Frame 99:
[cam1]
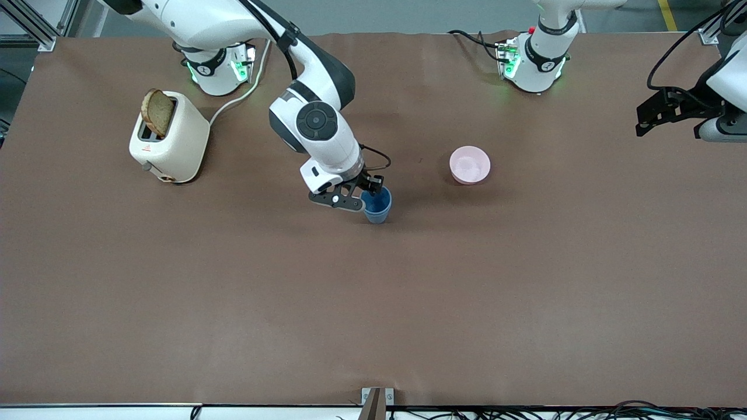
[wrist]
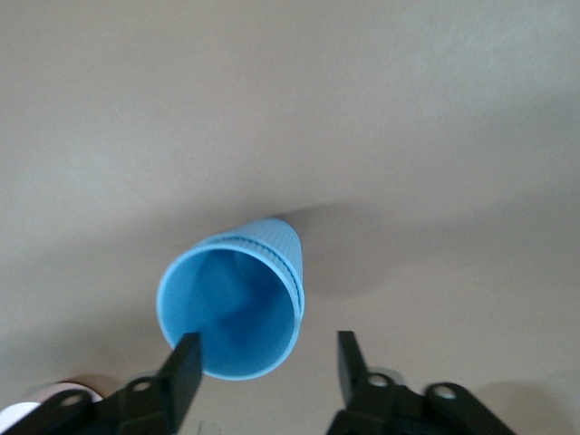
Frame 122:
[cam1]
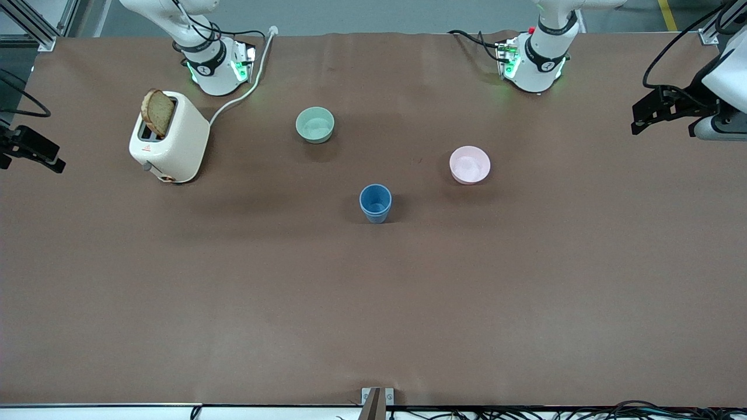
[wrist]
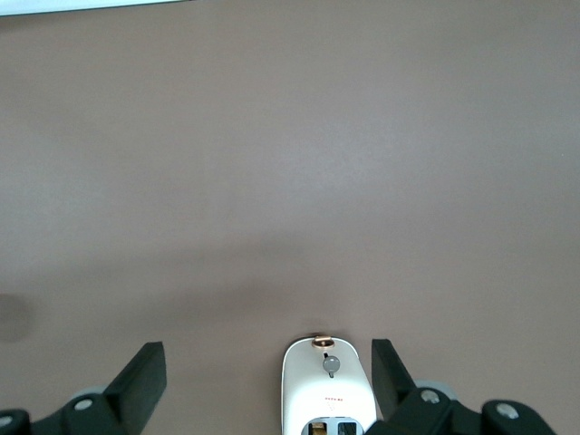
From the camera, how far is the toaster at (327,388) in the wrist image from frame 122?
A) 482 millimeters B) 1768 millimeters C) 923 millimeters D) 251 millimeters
A) 482 millimeters
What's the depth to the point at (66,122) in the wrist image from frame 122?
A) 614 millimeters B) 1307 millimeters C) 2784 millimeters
A) 614 millimeters
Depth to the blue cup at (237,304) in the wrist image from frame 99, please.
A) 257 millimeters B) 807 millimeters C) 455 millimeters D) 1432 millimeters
A) 257 millimeters
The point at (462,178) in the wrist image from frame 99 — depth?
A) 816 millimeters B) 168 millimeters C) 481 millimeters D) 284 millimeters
D) 284 millimeters
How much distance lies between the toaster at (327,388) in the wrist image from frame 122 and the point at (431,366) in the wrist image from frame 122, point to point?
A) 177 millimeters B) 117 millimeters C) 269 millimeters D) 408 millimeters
C) 269 millimeters
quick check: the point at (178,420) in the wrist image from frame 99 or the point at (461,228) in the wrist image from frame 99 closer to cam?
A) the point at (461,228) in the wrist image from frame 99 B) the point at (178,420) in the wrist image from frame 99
B) the point at (178,420) in the wrist image from frame 99
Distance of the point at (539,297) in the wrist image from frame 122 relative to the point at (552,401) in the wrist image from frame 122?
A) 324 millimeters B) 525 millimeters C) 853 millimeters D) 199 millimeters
D) 199 millimeters
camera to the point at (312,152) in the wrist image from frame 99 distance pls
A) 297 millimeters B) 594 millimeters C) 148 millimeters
A) 297 millimeters
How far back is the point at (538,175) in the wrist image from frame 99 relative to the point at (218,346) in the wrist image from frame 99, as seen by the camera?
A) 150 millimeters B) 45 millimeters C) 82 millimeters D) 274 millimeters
C) 82 millimeters
